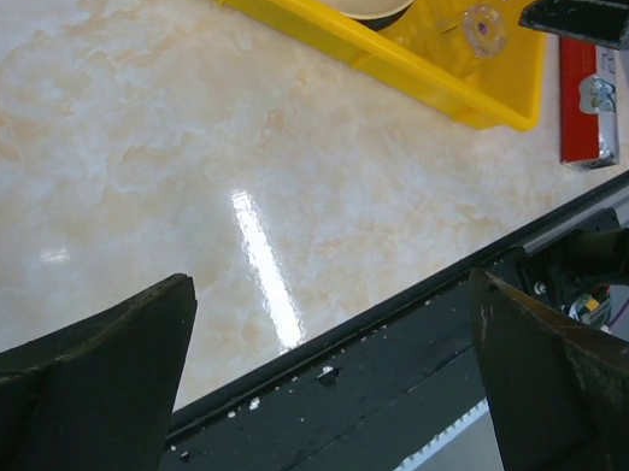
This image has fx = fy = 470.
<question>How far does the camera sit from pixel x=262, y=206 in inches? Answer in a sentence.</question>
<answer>The camera is 14.7 inches from pixel x=262, y=206.</answer>
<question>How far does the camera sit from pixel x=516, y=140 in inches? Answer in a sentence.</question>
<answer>The camera is 20.6 inches from pixel x=516, y=140.</answer>
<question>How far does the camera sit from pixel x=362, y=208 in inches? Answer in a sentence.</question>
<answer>The camera is 16.4 inches from pixel x=362, y=208.</answer>
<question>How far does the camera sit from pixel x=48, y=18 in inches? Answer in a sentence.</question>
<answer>The camera is 12.3 inches from pixel x=48, y=18.</answer>
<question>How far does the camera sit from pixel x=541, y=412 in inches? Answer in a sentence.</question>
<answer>The camera is 3.8 inches from pixel x=541, y=412.</answer>
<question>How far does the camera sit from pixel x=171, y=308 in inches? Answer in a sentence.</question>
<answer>The camera is 5.1 inches from pixel x=171, y=308.</answer>
